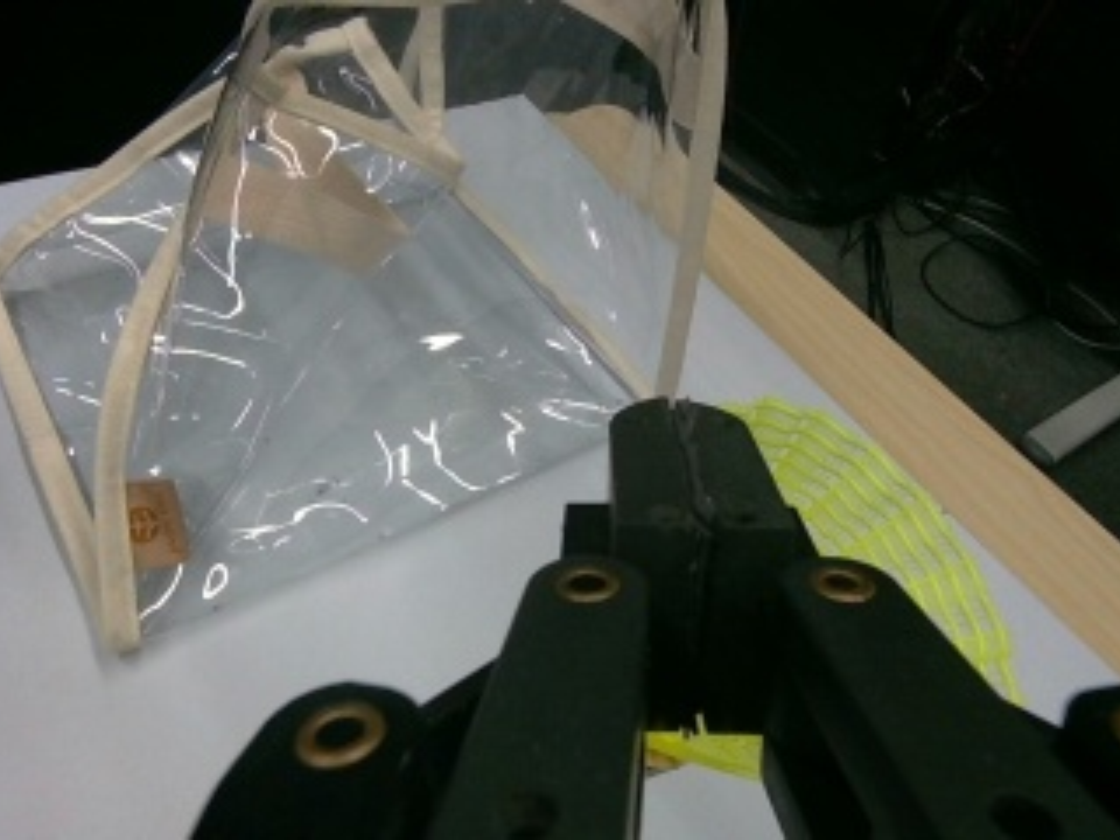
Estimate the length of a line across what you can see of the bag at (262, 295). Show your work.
True size ≈ 31.1 cm
Edges: (8, 403), (720, 103)
Size in pixels = √((720 − 8)² + (403 − 103)²) = 773 px
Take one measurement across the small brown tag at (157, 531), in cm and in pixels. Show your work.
True size ≈ 3.0 cm
Edges: (151, 482), (162, 565)
Size in pixels = √((162 − 151)² + (565 − 482)²) = 84 px
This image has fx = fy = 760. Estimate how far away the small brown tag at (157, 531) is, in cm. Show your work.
Depth = focal length × true size ÷ size in pixels = 760 × 3.0 ÷ 84 = 27.1 cm
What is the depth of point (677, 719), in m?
0.085
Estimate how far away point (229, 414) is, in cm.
32.9
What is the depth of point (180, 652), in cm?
26.9
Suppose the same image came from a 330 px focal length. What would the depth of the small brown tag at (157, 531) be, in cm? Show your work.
Depth = focal length × true size ÷ size in pixels = 330 × 3.0 ÷ 84 = 11.8 cm
